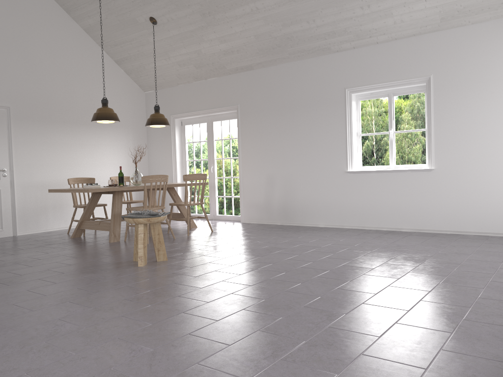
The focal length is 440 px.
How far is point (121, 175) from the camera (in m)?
6.551
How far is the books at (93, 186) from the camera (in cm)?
622.3
